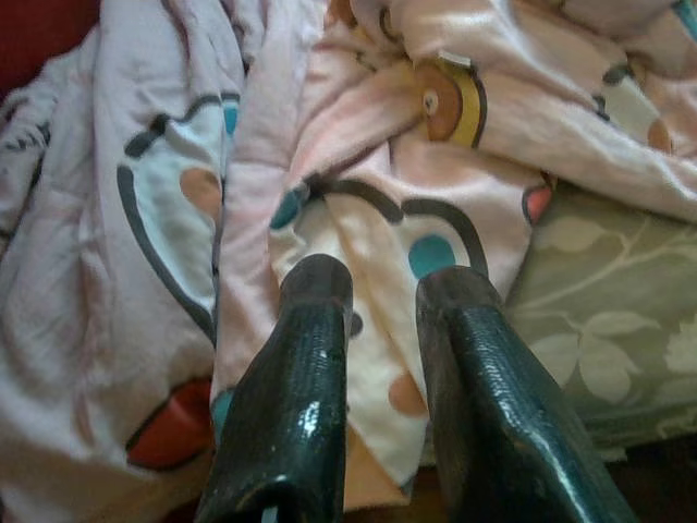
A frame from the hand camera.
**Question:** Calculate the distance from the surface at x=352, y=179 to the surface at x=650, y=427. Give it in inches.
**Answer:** 10.3 in

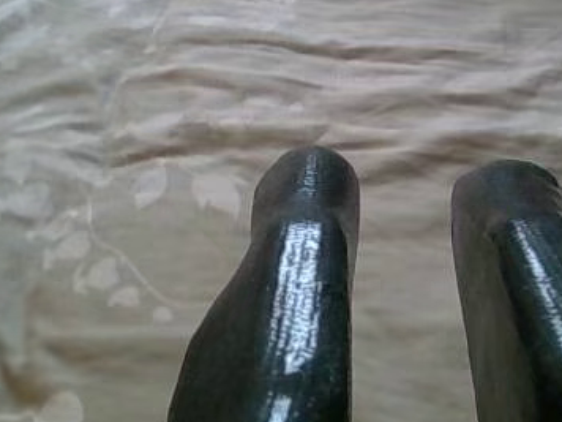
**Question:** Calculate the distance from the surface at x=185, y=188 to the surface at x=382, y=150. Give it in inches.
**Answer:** 5.0 in

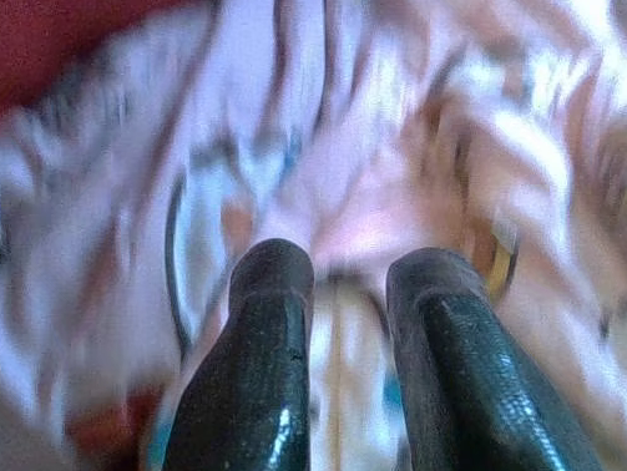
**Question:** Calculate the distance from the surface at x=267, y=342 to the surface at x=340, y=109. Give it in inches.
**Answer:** 14.3 in

